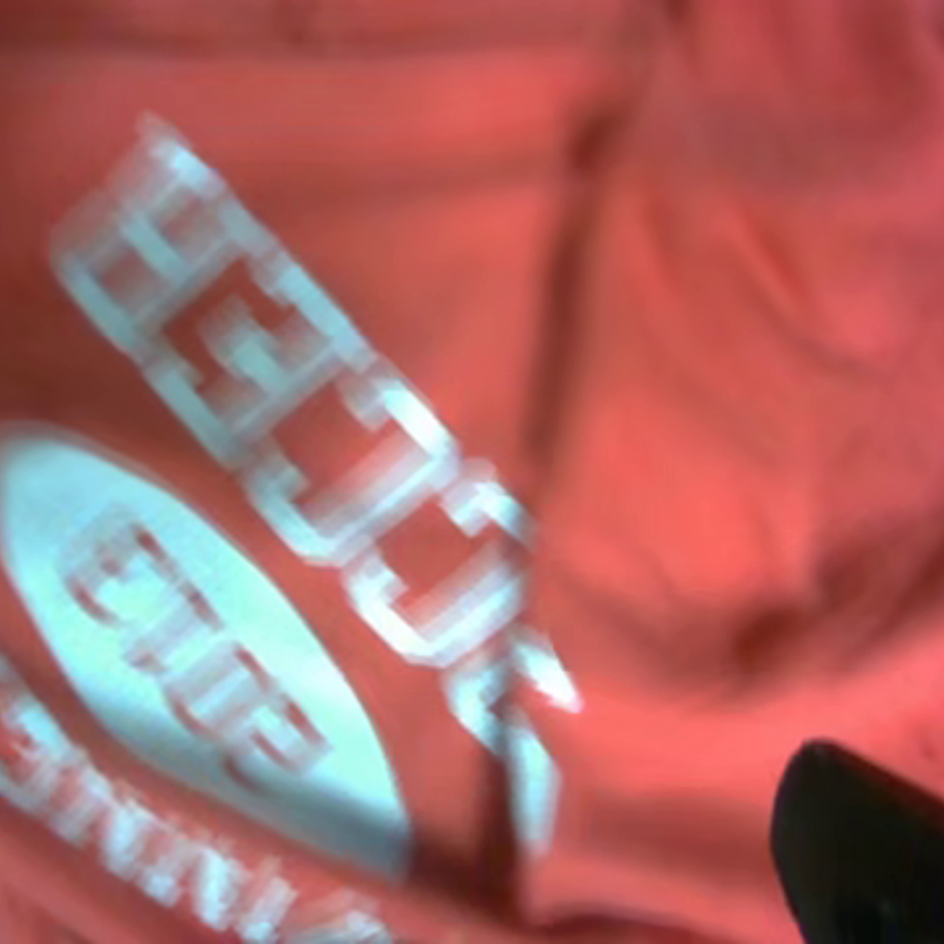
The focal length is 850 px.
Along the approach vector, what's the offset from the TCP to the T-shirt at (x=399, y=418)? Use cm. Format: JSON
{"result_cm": 13.4}

